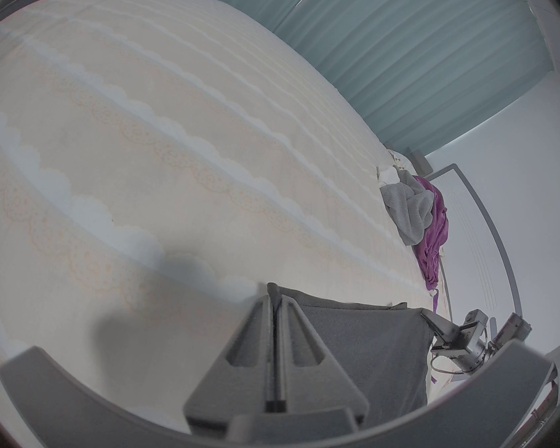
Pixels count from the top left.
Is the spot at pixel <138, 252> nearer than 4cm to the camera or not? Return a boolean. false
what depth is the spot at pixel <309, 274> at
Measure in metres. about 0.131m
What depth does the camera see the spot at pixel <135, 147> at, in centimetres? about 7.7cm
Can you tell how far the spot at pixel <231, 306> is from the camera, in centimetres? about 8.6cm
